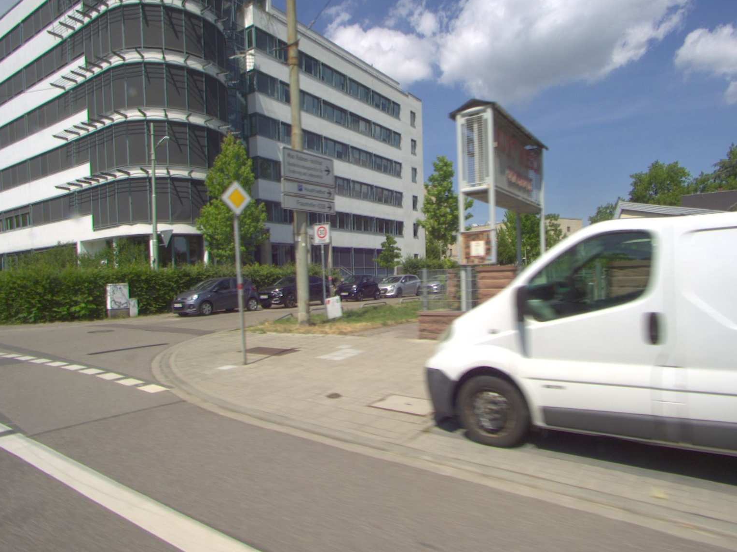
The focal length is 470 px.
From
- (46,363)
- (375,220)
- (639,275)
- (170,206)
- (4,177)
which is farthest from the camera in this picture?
(375,220)

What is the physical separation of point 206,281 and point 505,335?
20199mm

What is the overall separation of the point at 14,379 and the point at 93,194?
988 inches

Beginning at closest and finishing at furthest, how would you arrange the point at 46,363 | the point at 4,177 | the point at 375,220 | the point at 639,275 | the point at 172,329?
1. the point at 639,275
2. the point at 46,363
3. the point at 172,329
4. the point at 4,177
5. the point at 375,220

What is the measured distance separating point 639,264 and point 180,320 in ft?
53.9

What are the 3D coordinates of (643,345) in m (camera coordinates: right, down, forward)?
(2.08, 0.50, 3.57)

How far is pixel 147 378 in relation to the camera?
7.37 m

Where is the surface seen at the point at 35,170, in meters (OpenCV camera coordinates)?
(-23.54, -7.19, 33.67)

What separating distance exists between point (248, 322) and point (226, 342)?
16.2 feet

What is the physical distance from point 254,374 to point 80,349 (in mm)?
5559

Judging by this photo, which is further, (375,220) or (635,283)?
(375,220)

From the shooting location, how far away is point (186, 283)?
21.4 metres

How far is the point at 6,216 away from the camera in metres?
37.0

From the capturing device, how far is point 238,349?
386 inches

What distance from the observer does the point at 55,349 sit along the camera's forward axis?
34.7ft

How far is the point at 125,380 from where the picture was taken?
23.9 feet

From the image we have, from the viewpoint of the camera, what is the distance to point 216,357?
912cm

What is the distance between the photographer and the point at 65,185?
3101 centimetres

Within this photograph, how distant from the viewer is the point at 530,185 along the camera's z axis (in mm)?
11857

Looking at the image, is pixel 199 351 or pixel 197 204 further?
pixel 197 204

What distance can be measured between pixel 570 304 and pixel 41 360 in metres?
9.76

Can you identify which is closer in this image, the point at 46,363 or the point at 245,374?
the point at 245,374

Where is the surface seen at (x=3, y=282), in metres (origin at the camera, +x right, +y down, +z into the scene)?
(-13.68, 0.26, 17.74)
